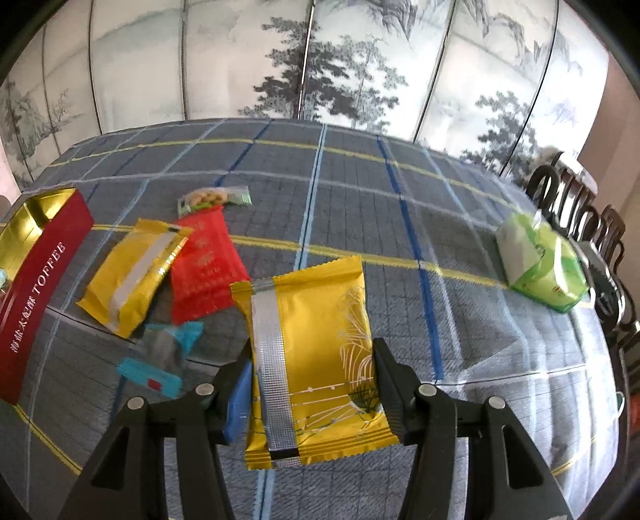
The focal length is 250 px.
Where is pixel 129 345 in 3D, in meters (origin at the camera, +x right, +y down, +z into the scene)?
(-0.130, 0.048, 0.130)

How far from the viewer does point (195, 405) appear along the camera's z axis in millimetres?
64

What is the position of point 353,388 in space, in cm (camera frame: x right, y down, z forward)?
(1.6, 4.7, 9.5)

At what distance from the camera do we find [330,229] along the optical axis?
0.225m

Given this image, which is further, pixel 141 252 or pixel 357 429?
pixel 141 252

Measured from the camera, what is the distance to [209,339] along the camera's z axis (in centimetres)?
14.6

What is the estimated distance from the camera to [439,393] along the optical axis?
70 mm

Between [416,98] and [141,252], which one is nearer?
[141,252]

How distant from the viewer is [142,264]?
15.0 cm

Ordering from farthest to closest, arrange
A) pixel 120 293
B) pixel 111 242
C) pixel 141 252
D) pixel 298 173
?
pixel 298 173 > pixel 111 242 > pixel 141 252 > pixel 120 293

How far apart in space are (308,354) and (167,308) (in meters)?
0.116

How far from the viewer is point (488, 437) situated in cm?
4.8

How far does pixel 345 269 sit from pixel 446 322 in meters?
0.111

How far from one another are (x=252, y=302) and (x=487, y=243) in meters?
0.294

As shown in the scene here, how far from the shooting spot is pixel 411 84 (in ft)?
2.212

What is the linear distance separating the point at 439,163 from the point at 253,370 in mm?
477

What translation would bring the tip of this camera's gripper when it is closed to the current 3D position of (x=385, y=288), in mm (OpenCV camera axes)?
(54, -28, 61)

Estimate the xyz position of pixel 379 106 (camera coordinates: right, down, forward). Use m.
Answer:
(0.245, -0.660, 0.762)

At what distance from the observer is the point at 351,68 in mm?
633

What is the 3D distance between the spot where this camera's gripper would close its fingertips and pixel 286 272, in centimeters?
7.5

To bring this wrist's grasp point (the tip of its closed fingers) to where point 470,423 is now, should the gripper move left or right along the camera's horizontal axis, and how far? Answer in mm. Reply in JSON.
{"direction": "right", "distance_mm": 50}

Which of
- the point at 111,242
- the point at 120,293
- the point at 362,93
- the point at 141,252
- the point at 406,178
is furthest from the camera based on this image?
the point at 362,93

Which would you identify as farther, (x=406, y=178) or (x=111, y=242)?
(x=406, y=178)

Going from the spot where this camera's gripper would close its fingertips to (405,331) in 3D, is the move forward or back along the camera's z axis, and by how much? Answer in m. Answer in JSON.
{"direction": "forward", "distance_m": 0.039}

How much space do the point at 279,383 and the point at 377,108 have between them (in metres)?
1.006

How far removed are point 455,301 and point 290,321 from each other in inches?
6.20

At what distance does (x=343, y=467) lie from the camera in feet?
0.355
